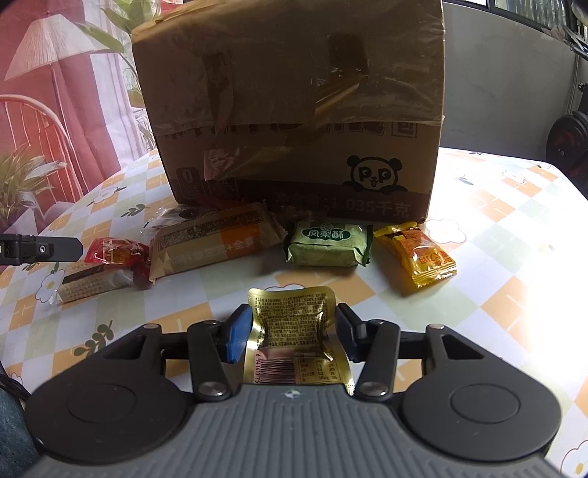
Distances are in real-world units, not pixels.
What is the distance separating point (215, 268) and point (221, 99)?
0.15 metres

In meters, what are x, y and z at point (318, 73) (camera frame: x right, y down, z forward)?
(0.019, -0.128, 0.177)

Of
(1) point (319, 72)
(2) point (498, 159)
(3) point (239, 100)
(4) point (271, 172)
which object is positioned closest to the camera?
(1) point (319, 72)

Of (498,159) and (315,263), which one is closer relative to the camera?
(315,263)

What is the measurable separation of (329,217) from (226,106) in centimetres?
14.1

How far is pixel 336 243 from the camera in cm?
20.9

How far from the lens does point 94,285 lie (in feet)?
0.70

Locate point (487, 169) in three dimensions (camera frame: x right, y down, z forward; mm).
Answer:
(291, -111, 324)

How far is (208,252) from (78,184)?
0.48 meters

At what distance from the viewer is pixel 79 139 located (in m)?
0.43

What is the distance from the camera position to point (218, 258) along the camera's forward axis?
23.2cm

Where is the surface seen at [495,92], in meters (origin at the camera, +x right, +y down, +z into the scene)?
(1.135, -0.841, 1.034)

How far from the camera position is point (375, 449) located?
38 mm

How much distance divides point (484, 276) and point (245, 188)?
0.24 m

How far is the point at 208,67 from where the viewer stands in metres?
0.20

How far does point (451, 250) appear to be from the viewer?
20.8 cm

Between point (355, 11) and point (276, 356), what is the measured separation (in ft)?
0.74

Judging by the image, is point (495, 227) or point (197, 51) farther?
point (495, 227)

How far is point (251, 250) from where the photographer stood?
234 mm

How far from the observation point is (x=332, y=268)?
21.2cm

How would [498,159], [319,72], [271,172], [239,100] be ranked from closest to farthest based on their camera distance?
[319,72], [239,100], [271,172], [498,159]

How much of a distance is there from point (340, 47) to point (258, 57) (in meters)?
0.07

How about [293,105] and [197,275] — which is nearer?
[293,105]
